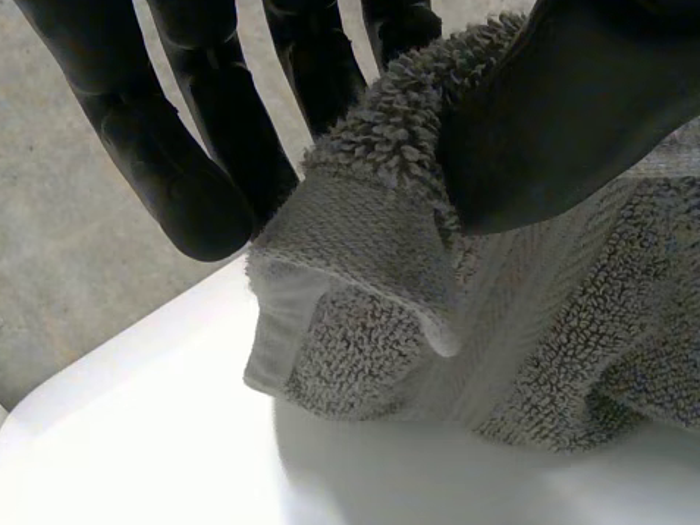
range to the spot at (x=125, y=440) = 44.4 centimetres.
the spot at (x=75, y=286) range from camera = 65.8 centimetres.
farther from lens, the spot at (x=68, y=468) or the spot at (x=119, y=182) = The spot at (x=119, y=182).
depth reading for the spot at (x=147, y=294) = 68.1 centimetres.
